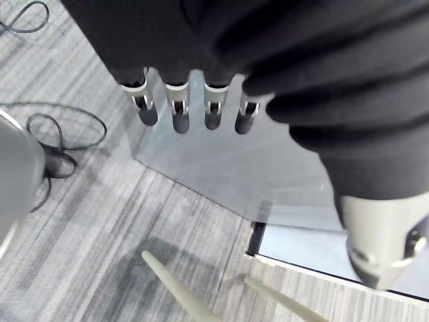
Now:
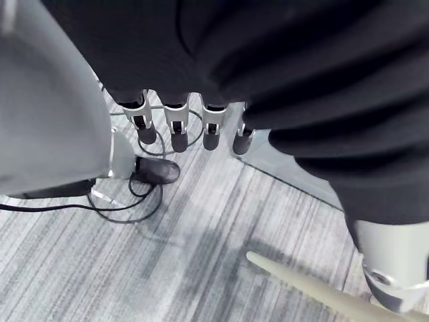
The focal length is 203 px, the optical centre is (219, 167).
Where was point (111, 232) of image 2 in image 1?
out of view
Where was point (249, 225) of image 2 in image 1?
[146, 226]
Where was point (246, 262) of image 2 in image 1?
[141, 261]
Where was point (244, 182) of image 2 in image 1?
[145, 185]
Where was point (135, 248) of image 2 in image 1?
[10, 258]
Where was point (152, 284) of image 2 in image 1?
[32, 293]
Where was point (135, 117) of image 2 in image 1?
on the gripper
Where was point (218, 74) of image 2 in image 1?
on the gripper
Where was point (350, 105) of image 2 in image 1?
on the gripper
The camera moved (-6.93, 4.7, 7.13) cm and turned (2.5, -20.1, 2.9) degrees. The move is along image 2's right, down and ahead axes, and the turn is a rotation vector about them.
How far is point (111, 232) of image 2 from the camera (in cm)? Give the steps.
Match in image 1: out of view, so can't triangulate
Depth: about 51.4 cm
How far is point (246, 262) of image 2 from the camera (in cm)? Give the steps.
Match in image 1: (141, 261)
Lens distortion: small
Corrected for the turn = (141, 261) rotated by (-2.5, 20.1, -2.9) degrees = (220, 268)
Disparity in x = 220 - 246 = -26 px
Pixels from centre = 220 - 219 = 1 px
Depth = (focal length * move right - pixels from centre * move ahead) / disparity = (203 * (-6.93) - 1 * 7.13) / (-26) = (-1406.79 - 7.13) / (-26) = -1413.92 / (-26) = 54.4 cm
